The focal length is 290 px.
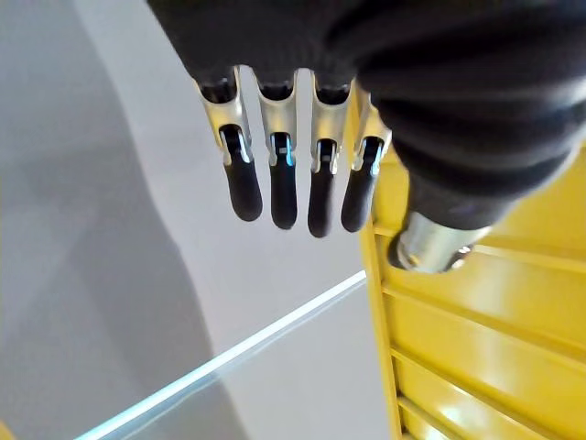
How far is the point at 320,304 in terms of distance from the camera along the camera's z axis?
875mm

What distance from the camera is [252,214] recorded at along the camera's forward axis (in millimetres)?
177

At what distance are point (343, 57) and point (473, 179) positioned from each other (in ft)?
0.124

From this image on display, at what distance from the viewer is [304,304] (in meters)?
0.848

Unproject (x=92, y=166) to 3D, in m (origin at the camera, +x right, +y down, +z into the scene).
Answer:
(-0.382, -0.130, 0.533)

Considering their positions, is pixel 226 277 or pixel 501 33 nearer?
pixel 501 33

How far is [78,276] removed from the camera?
1.803 feet

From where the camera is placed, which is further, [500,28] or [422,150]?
[422,150]

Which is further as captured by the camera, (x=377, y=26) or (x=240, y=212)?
(x=240, y=212)

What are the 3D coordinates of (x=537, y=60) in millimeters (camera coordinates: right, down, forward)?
(37, -27, 44)

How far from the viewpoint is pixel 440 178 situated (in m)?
0.067

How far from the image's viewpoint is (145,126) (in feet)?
1.856

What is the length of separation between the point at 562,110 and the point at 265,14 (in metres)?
0.080

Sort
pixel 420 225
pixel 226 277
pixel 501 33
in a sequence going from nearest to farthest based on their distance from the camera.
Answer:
1. pixel 501 33
2. pixel 420 225
3. pixel 226 277

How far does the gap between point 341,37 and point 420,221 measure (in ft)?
0.353

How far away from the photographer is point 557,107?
5.3 centimetres

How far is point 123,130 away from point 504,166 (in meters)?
0.646

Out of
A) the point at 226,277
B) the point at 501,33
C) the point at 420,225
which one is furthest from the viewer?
the point at 226,277

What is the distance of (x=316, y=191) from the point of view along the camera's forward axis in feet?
0.471

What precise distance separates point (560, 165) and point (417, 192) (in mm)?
31

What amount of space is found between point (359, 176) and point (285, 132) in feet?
0.171

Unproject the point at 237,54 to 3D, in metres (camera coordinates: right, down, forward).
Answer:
(-0.014, -0.041, 0.066)

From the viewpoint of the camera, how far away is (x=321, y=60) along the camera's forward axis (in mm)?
61
